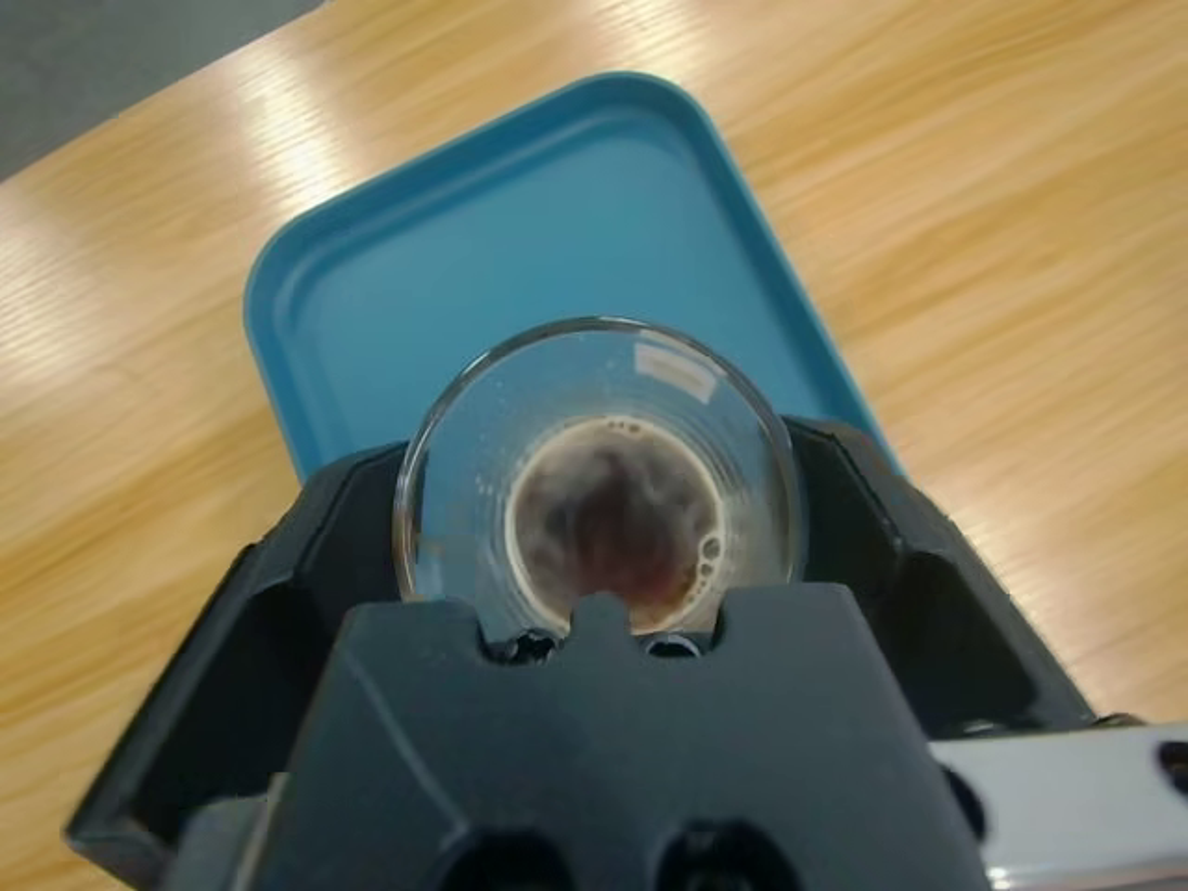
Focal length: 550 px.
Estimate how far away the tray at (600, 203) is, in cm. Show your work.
True span ≈ 18.6 cm
Opposite edges: (247, 284), (785, 262)
Span in the image = √((785 - 247)² + (284 - 262)²) = 538 px
Depth = focal length · true span / span in the image = 550 · 18.6 / 538 = 19.0 cm
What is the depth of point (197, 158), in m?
0.21
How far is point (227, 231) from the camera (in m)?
0.21
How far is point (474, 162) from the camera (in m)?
0.20
